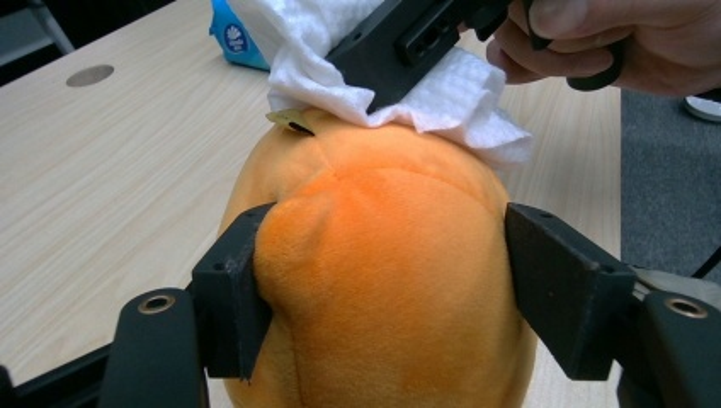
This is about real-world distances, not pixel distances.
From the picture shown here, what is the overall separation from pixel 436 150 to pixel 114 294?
0.201 m

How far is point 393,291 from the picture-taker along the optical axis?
73 mm

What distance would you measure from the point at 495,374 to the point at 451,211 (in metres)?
0.038

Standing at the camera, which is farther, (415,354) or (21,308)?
(21,308)

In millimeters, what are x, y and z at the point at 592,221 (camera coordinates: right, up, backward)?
(136, -11, -213)

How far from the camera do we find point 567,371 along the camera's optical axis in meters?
0.072

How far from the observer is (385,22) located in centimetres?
9.7

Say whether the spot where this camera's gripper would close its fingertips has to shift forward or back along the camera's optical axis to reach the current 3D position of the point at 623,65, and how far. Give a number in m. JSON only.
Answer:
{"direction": "forward", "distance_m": 0.055}

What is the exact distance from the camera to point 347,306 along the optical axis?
73 millimetres

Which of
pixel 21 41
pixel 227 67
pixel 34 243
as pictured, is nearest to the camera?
pixel 34 243

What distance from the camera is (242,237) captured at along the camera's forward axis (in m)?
0.078

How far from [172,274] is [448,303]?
187 millimetres

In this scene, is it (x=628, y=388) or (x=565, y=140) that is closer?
(x=628, y=388)

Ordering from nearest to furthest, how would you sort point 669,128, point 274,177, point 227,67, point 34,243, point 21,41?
1. point 274,177
2. point 34,243
3. point 227,67
4. point 669,128
5. point 21,41

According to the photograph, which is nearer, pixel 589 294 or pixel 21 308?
pixel 589 294

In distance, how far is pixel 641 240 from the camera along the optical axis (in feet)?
2.979

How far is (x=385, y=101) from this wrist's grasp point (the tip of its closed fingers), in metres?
0.037

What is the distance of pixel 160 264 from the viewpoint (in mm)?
218

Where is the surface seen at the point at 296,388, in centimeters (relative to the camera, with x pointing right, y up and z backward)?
(-1.3, -3.8, -7.6)

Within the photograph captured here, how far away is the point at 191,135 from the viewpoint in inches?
12.09

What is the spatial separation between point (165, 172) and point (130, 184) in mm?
26

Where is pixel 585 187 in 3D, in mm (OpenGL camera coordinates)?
(144, 10, -232)

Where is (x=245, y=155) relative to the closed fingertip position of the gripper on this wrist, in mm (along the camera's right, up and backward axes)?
(-97, 43, -170)

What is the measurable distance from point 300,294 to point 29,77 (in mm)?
522

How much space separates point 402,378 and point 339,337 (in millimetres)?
15

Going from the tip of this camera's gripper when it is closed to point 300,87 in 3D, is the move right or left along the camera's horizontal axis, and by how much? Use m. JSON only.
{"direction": "left", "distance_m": 0.026}

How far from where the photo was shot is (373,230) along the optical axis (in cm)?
7.4
